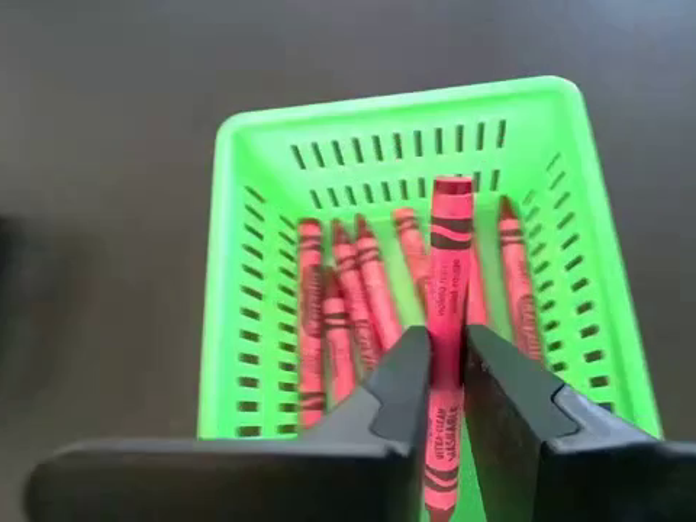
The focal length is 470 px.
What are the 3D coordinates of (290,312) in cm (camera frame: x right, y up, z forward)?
(-2.2, -2.0, 18.2)

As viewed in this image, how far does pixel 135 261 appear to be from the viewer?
0.214m

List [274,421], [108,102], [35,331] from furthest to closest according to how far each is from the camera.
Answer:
[108,102] → [35,331] → [274,421]

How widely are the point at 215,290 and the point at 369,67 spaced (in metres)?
0.142

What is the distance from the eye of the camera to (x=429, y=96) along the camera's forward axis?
0.144 meters

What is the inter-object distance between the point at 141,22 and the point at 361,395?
0.876 ft

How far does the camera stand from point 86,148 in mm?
240

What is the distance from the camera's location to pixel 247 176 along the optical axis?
159mm

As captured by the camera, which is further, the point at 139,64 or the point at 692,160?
the point at 139,64

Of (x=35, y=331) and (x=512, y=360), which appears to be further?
(x=35, y=331)

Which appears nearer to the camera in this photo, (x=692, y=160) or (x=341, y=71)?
(x=692, y=160)

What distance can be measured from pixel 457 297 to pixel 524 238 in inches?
3.83

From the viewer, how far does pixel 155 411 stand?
191 mm

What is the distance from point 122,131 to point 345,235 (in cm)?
13.2

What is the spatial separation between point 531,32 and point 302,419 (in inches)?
7.85

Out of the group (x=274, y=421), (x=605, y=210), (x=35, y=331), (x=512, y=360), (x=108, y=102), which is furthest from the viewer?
(x=108, y=102)

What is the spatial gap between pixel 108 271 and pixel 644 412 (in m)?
0.210

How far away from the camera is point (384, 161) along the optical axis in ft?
0.547

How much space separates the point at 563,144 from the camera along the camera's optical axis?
142 millimetres

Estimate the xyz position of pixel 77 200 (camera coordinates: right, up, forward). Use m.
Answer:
(-0.127, 0.028, 0.231)

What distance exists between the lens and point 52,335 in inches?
8.26

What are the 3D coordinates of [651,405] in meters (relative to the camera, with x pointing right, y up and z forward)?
(0.075, -0.035, 0.109)

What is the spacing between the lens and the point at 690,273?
0.551 feet
